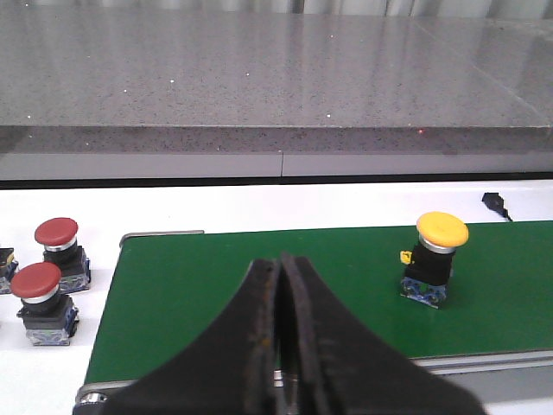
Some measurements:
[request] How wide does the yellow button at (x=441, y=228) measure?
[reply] 3.8 cm.
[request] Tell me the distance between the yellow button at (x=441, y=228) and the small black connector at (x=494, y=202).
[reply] 30.5 cm.
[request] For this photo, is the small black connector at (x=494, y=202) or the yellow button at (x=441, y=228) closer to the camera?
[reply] The yellow button.
